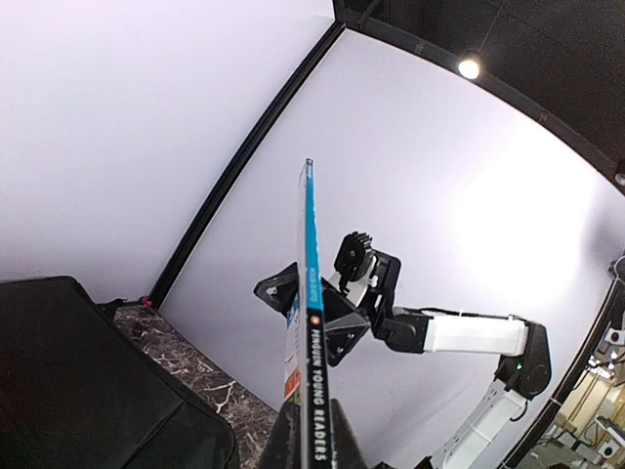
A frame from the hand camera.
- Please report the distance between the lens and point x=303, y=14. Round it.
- 71 centimeters
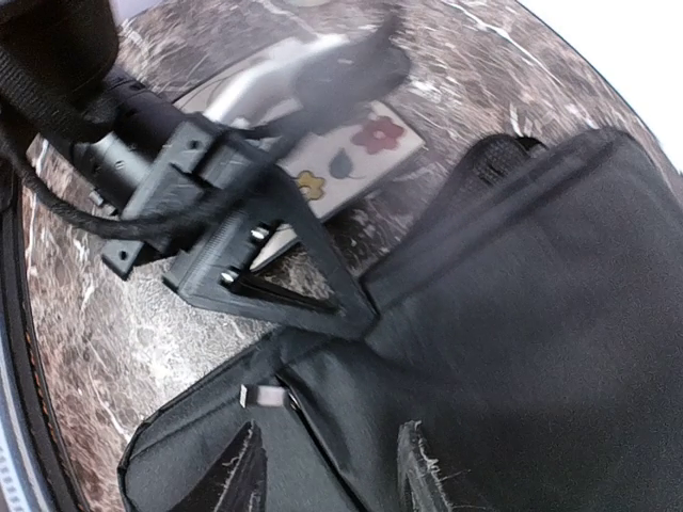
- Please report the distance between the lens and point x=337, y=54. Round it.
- 13 centimeters
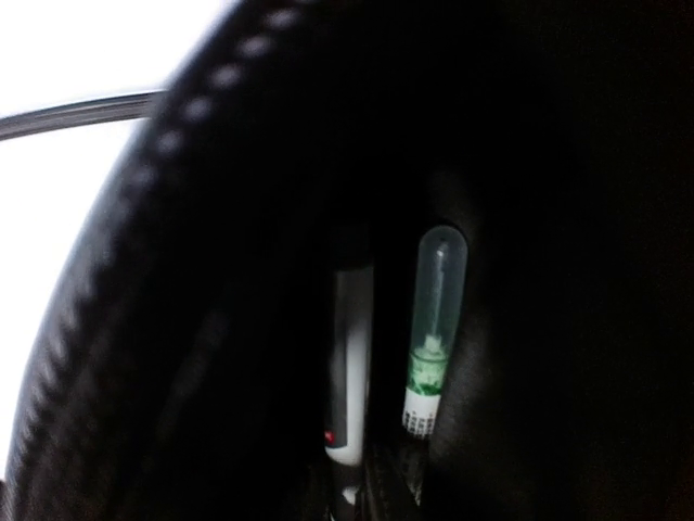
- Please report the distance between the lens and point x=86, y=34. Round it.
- 35 centimeters
